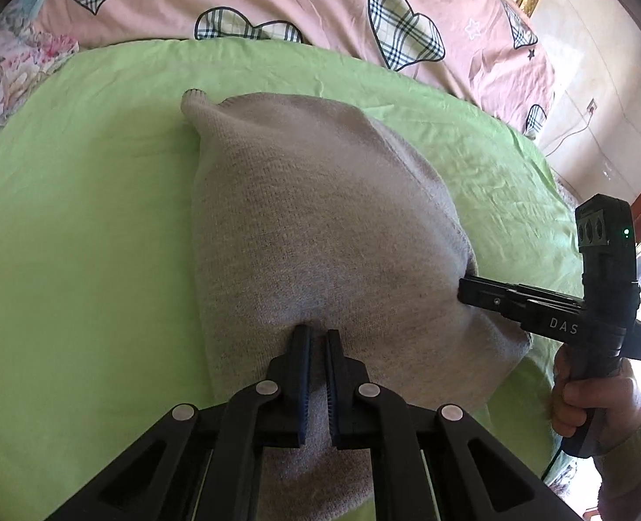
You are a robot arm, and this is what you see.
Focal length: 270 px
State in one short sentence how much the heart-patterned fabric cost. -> The photo can't tell me what it cost.
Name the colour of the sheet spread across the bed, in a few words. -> Light green.
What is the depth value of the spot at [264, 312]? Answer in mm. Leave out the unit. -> 101
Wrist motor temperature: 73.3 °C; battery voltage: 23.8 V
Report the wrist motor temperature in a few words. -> 73.3 °C
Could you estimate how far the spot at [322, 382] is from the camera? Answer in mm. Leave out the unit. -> 95
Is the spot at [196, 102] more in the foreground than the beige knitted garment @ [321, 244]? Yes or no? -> No
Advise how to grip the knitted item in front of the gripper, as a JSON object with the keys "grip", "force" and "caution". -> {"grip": "pinch a fold of the fabric between both jaws", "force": "gentle but firm", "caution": "avoid snagging or stretching the knit"}
